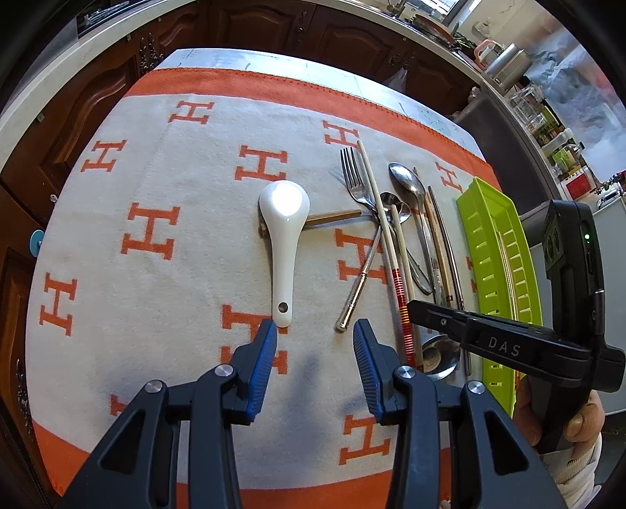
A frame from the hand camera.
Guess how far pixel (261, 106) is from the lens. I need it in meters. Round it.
Somewhere near 0.23 m.
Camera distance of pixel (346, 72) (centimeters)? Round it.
Pixel (346, 72) sits about 33 cm away.
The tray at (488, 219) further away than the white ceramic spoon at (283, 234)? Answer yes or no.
Yes.
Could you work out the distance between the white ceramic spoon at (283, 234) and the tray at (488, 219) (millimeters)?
Roughly 235 mm.
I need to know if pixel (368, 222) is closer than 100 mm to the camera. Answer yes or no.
No.
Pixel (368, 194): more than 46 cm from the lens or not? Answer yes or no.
No.
